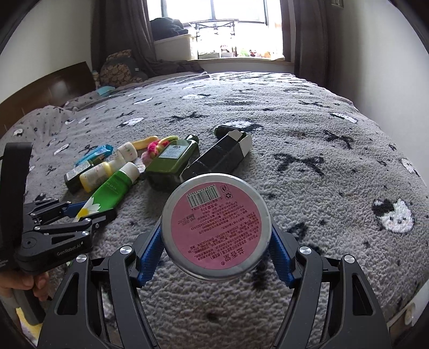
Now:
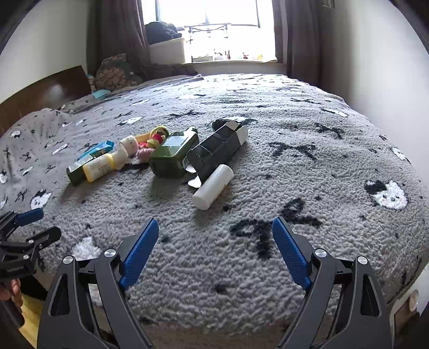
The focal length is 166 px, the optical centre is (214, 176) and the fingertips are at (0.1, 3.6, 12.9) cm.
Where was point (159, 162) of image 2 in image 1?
[155, 176]
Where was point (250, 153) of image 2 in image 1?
[254, 167]
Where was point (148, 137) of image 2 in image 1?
[146, 145]
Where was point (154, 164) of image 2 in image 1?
[150, 178]
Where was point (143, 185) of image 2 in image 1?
[139, 199]
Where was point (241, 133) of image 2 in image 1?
[245, 143]
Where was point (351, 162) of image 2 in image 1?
[360, 177]
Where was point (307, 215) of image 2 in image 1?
[309, 243]
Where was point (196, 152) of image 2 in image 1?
[193, 169]
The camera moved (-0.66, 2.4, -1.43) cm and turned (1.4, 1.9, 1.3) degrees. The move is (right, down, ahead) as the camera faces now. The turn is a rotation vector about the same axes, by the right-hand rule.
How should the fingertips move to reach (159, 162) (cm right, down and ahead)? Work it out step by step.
In image 1: (155, 176)
Lens distortion: small
Corrected for the turn = (155, 176) rotated by (-1.4, -1.9, -1.3) degrees = (149, 182)
Parallax in y = 182 − 162 = 20 px
Pixels from centre = 182 − 176 = 6 px
Depth = (focal length × move down − pixels from centre × move ahead) / parallax = (166 × 2.4 − 6 × (-1.43)) / 20 = (398.4 − (-8.58)) / 20 = 406.98 / 20 = 20.3 cm
Right of the camera ≈ -7.0 cm
Down from the camera ≈ -1.7 cm
Offset = (right, down, depth) − fingertips = (-7.0, -1.7, 20.3) − (0.1, 3.6, 12.9) = (-7.1, -5.3, 7.4) cm
Between the fingers? no
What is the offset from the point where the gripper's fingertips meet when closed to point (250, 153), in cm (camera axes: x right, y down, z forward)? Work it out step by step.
In image 1: (254, 167)
Lens distortion: small
Corrected for the turn = (254, 167) rotated by (-1.4, -1.9, -1.3) degrees = (248, 170)
Parallax in y = 170 − 153 = 17 px
Pixels from centre = 170 − 176 = -6 px
Depth = (focal length × move down − pixels from centre × move ahead) / parallax = (166 × 2.4 − (-6) × (-1.43)) / 17 = (398.4 − 8.58) / 17 = 389.82 / 17 = 22.9 cm
Right of the camera ≈ 5.2 cm
Down from the camera ≈ -3.2 cm
Offset = (right, down, depth) − fingertips = (5.2, -3.2, 22.9) − (0.1, 3.6, 12.9) = (5.1, -6.8, 10.0) cm
Between the fingers? no
